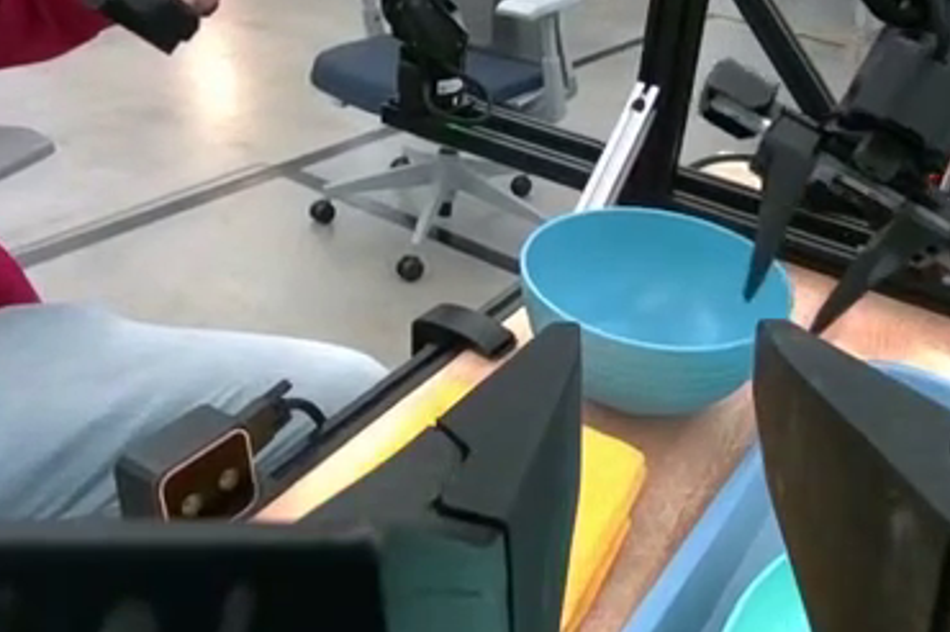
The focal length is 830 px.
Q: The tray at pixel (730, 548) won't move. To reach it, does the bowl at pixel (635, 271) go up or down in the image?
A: down
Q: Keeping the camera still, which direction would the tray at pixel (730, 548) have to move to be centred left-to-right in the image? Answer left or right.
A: left
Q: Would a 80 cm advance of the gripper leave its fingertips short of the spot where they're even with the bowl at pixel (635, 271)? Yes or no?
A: no
